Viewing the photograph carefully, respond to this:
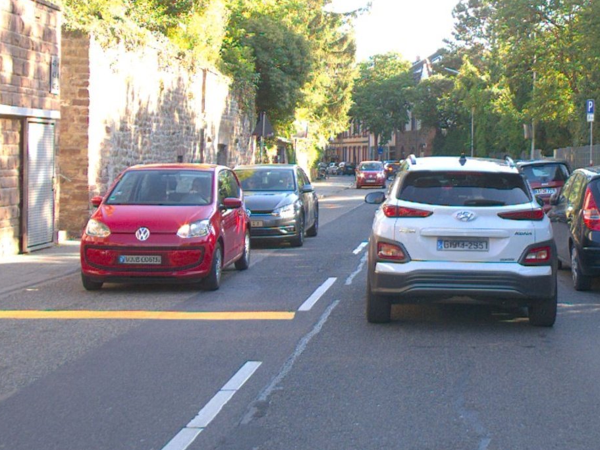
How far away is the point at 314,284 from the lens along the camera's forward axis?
43.6 feet

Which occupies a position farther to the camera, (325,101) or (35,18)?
(325,101)

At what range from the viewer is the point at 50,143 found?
17980mm

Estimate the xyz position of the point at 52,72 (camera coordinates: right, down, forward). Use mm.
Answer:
(-4157, -2451, 18305)

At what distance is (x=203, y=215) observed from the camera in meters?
12.8

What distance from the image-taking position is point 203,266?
41.4 ft

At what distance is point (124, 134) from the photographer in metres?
21.9

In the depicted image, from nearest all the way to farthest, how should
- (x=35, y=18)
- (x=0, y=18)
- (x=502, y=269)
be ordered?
1. (x=502, y=269)
2. (x=0, y=18)
3. (x=35, y=18)

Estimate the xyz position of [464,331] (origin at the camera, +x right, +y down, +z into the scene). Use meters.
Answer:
(1.48, 0.91, 9.55)

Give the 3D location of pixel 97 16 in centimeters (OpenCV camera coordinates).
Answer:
(-388, -381, 2064)

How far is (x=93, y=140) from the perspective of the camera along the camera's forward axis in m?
20.4

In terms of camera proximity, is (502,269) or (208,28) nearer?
(502,269)

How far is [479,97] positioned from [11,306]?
67765mm

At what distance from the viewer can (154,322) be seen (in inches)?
399

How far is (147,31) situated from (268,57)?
1627cm

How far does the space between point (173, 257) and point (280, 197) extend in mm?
6734

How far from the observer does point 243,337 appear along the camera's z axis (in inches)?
365

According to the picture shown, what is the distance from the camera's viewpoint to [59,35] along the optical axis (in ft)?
61.0

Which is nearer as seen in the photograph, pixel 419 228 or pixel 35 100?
pixel 419 228

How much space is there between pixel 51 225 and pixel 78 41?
12.9 feet

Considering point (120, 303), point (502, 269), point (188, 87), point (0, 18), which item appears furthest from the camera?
point (188, 87)

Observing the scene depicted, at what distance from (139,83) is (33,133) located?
18.5 ft

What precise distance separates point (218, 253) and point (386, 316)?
3.50 m
